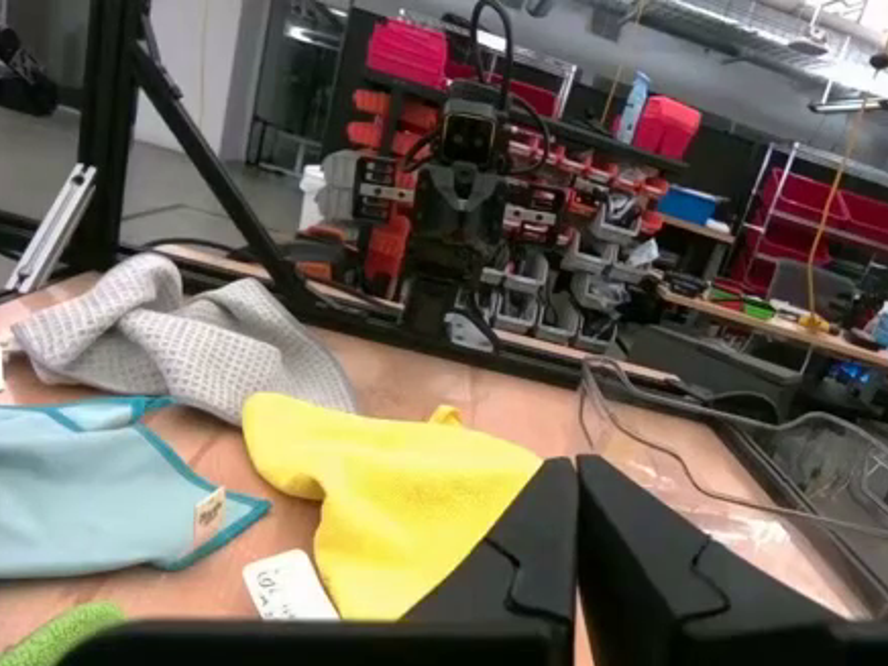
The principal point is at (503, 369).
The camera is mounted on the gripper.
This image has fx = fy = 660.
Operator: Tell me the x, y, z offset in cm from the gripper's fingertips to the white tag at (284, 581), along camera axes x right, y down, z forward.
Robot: -12.0, 8.6, 21.6
